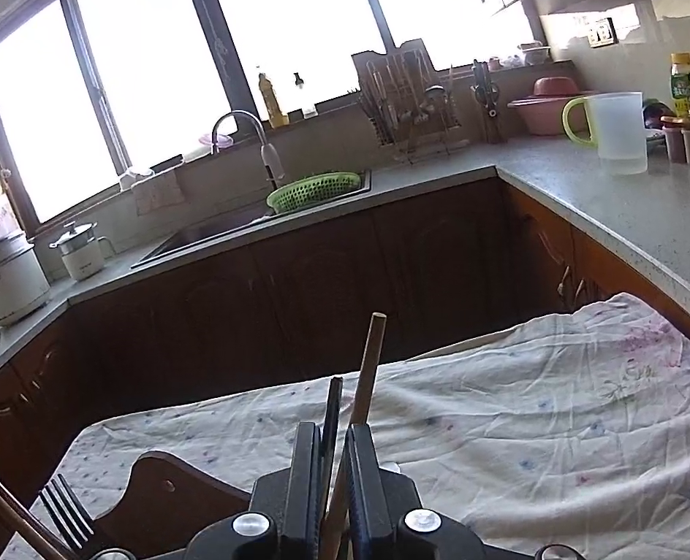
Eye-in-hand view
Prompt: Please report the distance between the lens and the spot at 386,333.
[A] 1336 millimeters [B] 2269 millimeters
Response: A

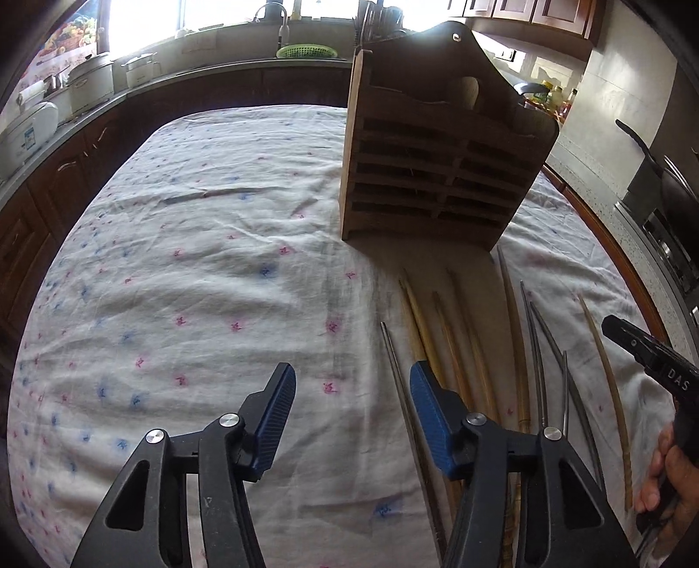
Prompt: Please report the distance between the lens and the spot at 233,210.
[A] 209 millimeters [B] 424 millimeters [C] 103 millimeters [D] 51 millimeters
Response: A

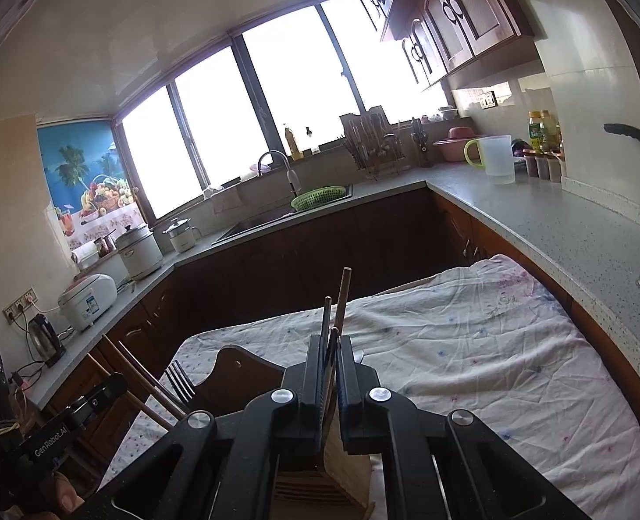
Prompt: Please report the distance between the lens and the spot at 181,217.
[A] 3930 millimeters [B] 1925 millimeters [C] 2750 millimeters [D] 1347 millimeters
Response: B

